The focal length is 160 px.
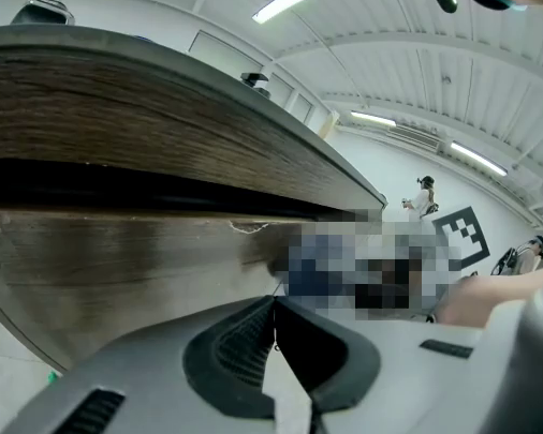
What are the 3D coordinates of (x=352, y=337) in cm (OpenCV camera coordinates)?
(3.5, 5.1, 5.5)

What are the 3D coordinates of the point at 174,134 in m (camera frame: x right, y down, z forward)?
(-0.052, -0.045, 0.074)

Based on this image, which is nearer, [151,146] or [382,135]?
[151,146]

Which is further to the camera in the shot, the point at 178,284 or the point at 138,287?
the point at 178,284

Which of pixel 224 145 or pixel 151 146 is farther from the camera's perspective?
pixel 224 145

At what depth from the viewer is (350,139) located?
14.284 ft

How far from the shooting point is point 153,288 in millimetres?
118

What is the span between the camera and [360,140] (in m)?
4.166

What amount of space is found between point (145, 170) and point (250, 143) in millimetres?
69

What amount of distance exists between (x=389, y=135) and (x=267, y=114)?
16.444 feet

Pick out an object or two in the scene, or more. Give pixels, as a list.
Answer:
- cabinet door (105, 266)

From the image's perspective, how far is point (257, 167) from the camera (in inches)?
4.68

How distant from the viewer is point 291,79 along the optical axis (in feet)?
10.777

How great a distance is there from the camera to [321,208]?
230 millimetres

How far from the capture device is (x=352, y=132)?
4.287 metres

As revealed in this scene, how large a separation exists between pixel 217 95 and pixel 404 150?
5.024 metres

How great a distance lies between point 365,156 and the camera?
4042mm

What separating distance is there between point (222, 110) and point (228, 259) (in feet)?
0.432
